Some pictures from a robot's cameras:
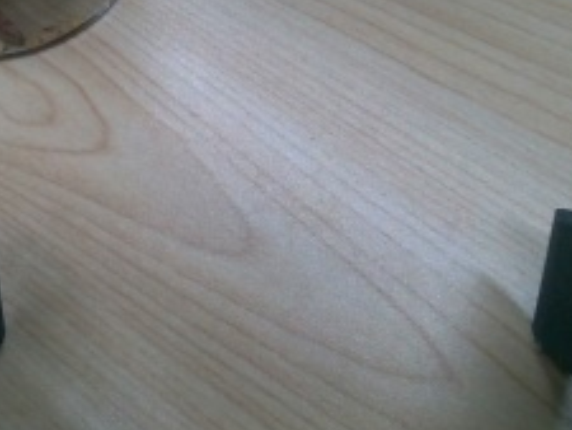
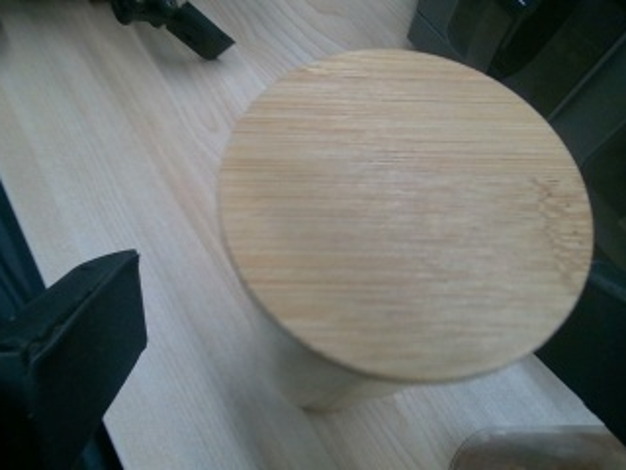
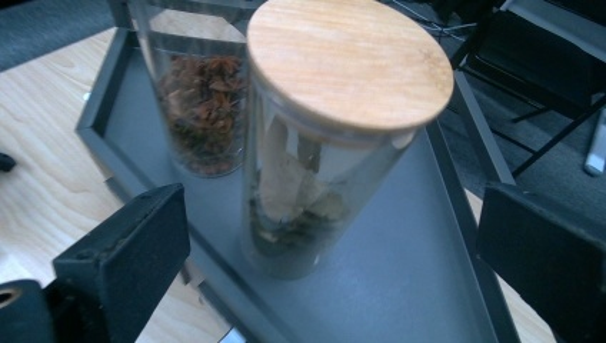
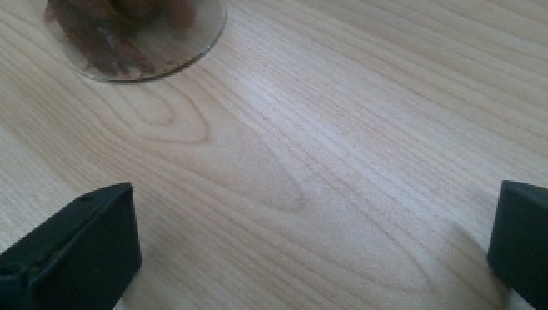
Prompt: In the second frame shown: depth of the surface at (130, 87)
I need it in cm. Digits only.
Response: 27.6

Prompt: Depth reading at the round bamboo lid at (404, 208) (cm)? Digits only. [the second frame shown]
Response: 7.5

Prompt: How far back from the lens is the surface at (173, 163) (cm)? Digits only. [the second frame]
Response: 25.5

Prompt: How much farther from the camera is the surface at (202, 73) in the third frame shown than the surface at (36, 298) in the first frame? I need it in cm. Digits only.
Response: 6.9

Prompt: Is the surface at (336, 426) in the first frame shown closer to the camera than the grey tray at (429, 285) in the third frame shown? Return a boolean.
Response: true

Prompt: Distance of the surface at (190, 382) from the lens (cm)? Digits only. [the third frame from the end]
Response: 20.5

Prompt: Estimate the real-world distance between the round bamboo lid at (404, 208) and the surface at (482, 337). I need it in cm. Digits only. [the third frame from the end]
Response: 2.4

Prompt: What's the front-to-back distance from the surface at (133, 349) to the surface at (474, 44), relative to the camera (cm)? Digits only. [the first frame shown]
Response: 3.6

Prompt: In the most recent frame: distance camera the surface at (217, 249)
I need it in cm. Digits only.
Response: 9.6

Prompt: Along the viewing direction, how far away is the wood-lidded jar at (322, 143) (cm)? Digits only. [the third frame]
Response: 9.3

